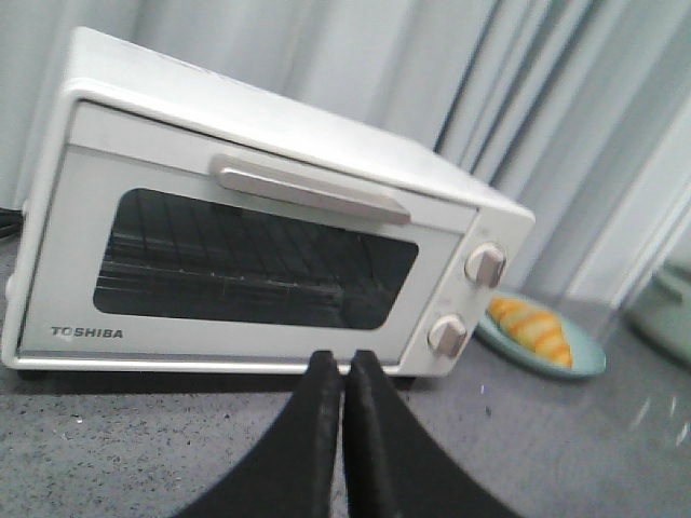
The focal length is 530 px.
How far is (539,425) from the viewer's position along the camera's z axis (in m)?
0.541

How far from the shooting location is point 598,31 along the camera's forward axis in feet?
2.418

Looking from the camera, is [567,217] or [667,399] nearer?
[667,399]

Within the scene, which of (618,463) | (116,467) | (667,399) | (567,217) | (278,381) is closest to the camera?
(116,467)

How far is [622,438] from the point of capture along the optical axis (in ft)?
1.894

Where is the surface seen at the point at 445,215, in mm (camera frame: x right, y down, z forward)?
(72, -16, 388)

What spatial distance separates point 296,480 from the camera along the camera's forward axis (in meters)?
0.067

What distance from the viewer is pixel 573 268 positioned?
0.954 m

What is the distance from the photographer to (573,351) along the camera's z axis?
0.737 meters

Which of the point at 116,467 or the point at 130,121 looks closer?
the point at 130,121

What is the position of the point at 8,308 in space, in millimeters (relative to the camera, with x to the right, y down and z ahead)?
(-188, 39, 299)

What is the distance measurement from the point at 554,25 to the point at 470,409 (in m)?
0.516

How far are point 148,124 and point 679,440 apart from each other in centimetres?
66.3

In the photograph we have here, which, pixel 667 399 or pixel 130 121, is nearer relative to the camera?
pixel 130 121

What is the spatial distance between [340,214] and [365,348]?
0.136m

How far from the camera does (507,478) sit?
0.447 metres

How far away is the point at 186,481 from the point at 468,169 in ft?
1.819

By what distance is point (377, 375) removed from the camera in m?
0.099

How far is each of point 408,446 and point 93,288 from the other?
28.0cm

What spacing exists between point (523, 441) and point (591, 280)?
56.8cm

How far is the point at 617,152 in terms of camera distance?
87.0cm

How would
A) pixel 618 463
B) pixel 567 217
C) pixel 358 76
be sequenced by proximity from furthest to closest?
1. pixel 567 217
2. pixel 358 76
3. pixel 618 463

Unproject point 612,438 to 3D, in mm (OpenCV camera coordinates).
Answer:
(283, 214, 571)
